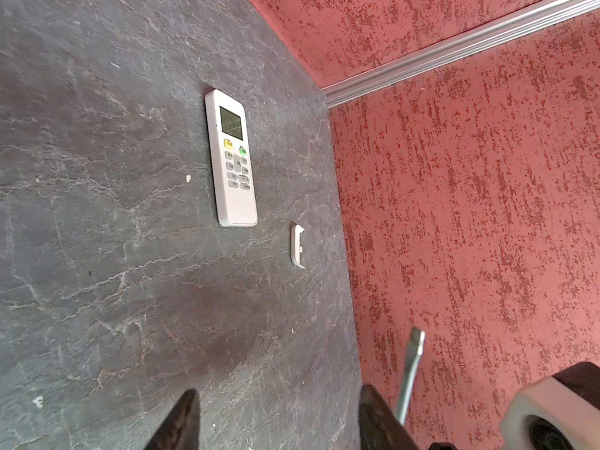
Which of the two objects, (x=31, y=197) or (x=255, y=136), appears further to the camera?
(x=255, y=136)

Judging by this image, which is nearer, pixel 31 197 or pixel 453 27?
pixel 31 197

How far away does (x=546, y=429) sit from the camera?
0.453 ft

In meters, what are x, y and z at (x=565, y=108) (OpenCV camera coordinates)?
(0.469, -0.194, 0.606)

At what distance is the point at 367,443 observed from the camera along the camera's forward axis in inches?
3.42

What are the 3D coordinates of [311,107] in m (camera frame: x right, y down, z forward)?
(0.019, -0.212, 0.625)

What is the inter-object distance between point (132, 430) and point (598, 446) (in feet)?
0.771

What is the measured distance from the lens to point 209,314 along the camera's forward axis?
0.286 meters

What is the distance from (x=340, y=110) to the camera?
31.00 inches

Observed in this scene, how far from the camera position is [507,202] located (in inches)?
24.86

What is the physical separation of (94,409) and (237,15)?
43.1 centimetres

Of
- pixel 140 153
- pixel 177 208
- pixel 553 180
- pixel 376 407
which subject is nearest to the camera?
pixel 376 407

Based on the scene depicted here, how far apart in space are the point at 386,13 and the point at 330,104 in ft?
0.795

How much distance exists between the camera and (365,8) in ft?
1.811

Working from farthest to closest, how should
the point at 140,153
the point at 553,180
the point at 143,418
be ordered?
1. the point at 553,180
2. the point at 140,153
3. the point at 143,418

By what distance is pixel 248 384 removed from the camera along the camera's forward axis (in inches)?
12.72

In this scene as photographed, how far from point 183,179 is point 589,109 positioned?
2.278 ft

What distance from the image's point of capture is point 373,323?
71.4cm

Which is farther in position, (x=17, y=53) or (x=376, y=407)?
(x=17, y=53)

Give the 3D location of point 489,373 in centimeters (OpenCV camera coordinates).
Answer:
(34.3, 25.4, 62.2)

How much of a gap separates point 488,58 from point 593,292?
43.7 centimetres

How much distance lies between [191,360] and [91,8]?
26.0cm

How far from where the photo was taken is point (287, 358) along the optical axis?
400mm
